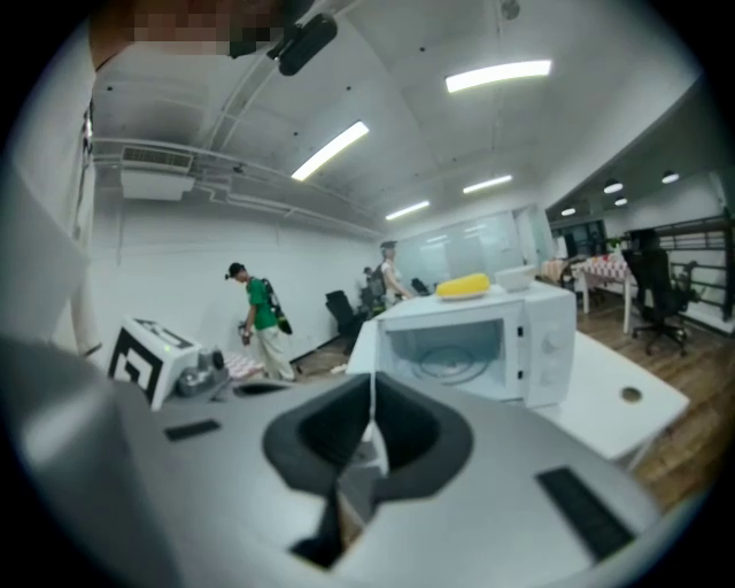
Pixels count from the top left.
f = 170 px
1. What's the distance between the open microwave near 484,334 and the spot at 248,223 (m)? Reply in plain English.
They're about 3.65 m apart.
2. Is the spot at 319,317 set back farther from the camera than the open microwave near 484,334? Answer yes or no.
Yes
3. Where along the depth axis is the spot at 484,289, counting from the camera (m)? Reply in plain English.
It's roughly 0.38 m from the lens.
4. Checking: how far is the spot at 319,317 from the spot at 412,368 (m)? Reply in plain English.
Roughly 3.42 m.
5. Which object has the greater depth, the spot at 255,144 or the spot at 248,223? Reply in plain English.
The spot at 248,223, it's more distant.
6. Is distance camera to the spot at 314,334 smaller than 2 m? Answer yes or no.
No
